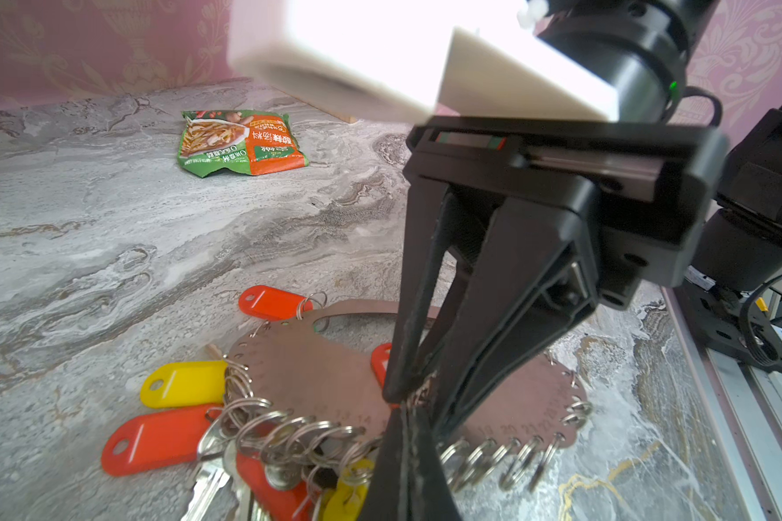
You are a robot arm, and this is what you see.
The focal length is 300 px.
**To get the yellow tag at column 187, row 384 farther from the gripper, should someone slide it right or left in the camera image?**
left

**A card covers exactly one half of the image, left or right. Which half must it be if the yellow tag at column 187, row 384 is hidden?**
left

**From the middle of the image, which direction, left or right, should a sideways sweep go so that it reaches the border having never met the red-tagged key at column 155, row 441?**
right

